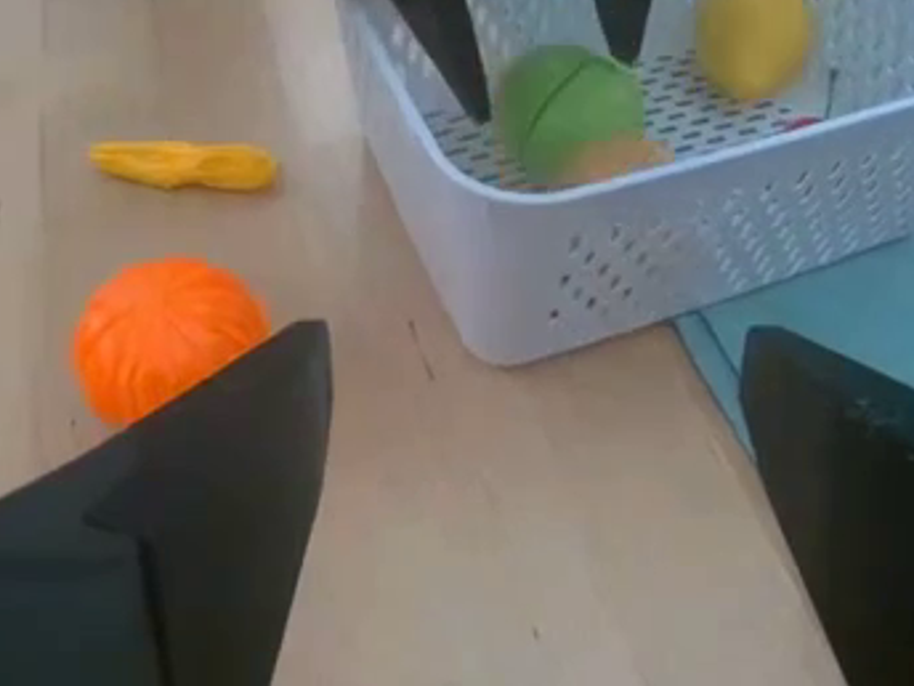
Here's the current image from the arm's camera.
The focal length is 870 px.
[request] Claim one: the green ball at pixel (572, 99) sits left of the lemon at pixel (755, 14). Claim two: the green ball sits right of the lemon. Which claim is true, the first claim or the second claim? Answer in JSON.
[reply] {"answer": "the first claim"}
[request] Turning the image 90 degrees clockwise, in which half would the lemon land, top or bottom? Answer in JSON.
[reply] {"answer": "bottom"}
